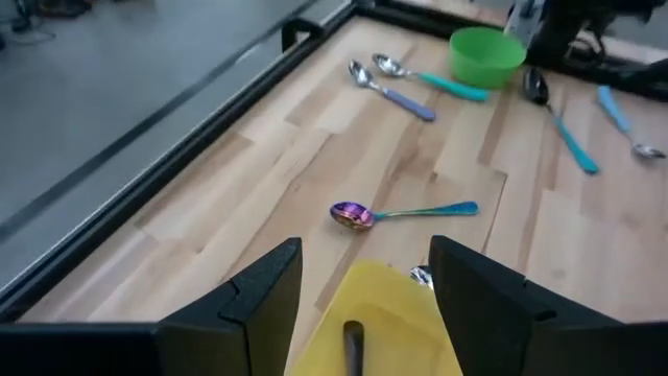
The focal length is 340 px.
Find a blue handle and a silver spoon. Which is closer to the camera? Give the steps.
Blue handle: at (464, 92), depth ≈ 52.0 cm
Silver spoon: at (643, 150), depth ≈ 45.7 cm
Compare the depths: 45.7 < 52.0
Closer: silver spoon
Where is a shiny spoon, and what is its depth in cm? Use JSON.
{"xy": [362, 77], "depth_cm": 53.7}
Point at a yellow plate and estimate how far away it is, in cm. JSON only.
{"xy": [381, 299], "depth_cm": 32.9}
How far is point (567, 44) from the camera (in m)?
0.552
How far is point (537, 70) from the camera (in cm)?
53.9
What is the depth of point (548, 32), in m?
0.549
